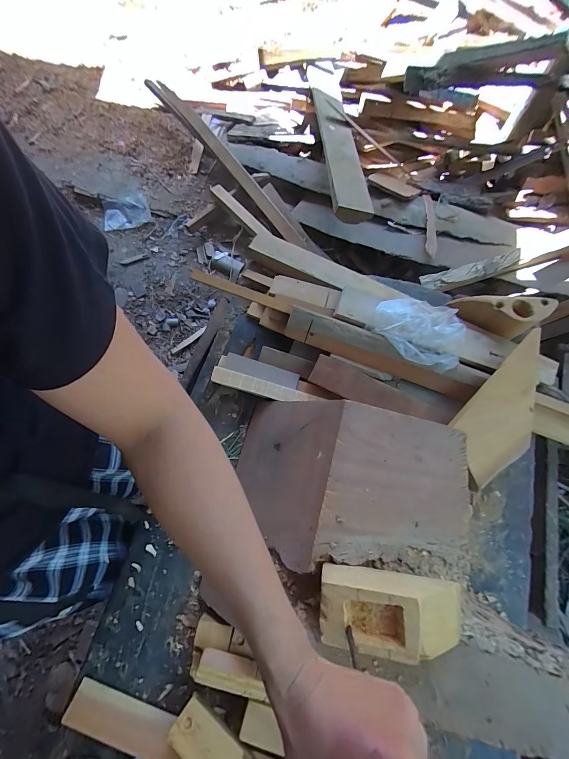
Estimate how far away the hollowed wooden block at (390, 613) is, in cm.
35.3
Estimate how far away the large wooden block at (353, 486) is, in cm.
49.1
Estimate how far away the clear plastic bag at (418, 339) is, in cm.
56.2
